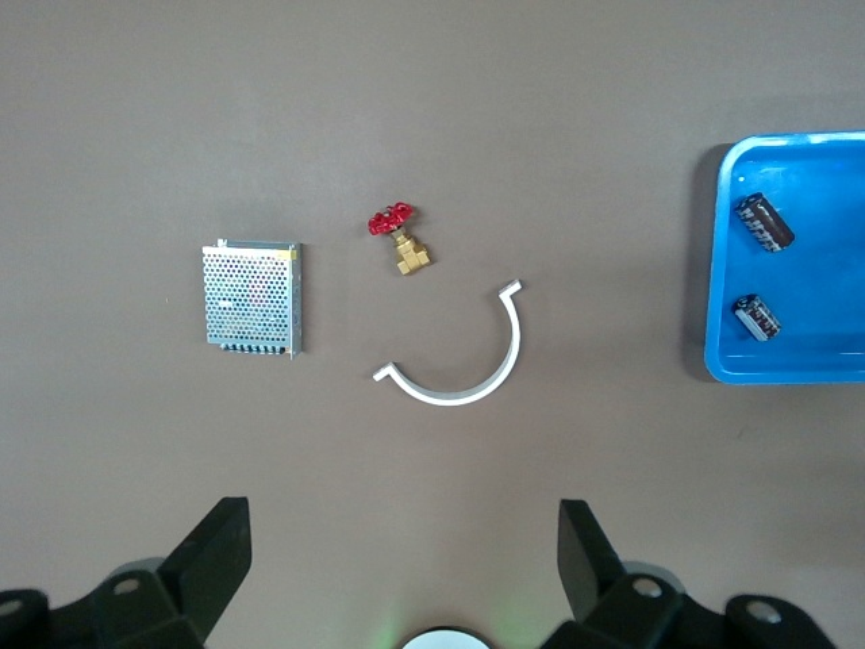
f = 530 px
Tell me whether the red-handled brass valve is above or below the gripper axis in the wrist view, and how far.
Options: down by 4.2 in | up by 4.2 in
up by 4.2 in
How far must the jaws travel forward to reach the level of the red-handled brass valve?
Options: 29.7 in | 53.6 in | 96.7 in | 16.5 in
16.5 in
